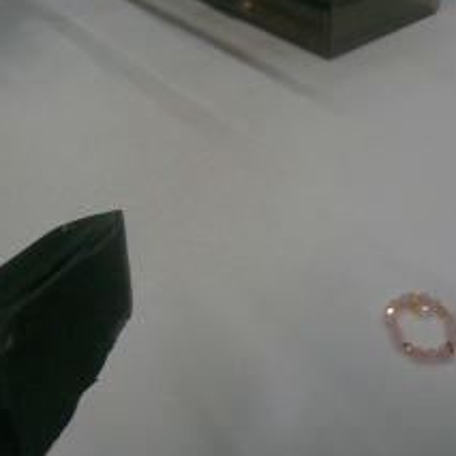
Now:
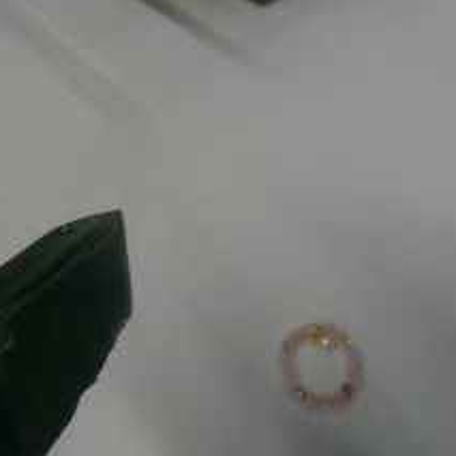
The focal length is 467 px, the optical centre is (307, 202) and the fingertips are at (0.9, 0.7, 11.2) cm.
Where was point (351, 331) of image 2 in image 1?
[444, 301]
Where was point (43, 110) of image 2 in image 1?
[143, 125]
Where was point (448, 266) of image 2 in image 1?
out of view
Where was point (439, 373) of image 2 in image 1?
out of view
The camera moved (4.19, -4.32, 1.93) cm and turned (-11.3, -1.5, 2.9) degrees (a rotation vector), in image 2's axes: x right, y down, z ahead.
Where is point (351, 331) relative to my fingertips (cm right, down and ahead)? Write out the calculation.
Same point in image 1: (444, 301)
Lens distortion: small
Corrected for the turn = (444, 301) rotated by (11.3, 1.5, -2.9) degrees = (457, 201)
Shift in y = 201 - 331 = -130 px
Pixels from centre = 201 - 202 = -1 px
Depth = (focal length · move down - pixels from centre · move ahead) / shift = (467 · (-4.32) - (-1) · 1.93) / (-130) = (-2017.44 - (-1.93)) / (-130) = -2015.51 / (-130) = 15.5 cm
Right of the camera = (x - centre x) · depth / focal length = (351 - 307) · 15.5 / 467 = 1.5 cm
Down from the camera = (y - centre y) · depth / focal length = (331 - 202) · 15.5 / 467 = 4.3 cm
From the fingertips = (right, down, depth) - fingertips = (1.5, 4.3, 15.5) - (0.9, 0.7, 11.2) = (0.6, 3.6, 4.3) cm
Is that point where the fingertips would close? no
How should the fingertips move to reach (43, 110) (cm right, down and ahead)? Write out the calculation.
Same point in image 1: (143, 125)
Lens distortion: small
Corrected for the turn = (143, 125) rotated by (11.3, 1.5, -2.9) degrees = (142, 36)
Shift in x = 142 - 43 = 99 px
Pixels from centre = 142 - 307 = -165 px
Depth = (focal length · move right - pixels from centre · move ahead) / shift = (467 · 4.19 - (-165) · 1.93) / 99 = (1956.73 - (-318.45)) / 99 = 2275.18 / 99 = 23.0 cm
Right of the camera = (x - centre x) · depth / focal length = (43 - 307) · 23.0 / 467 = -13.0 cm
Down from the camera = (y - centre y) · depth / focal length = (110 - 202) · 23.0 / 467 = -4.5 cm
From the fingertips = (right, down, depth) - fingertips = (-13.0, -4.5, 23.0) - (0.9, 0.7, 11.2) = (-13.9, -5.2, 11.8) cm
Is that point where the fingertips would close? no
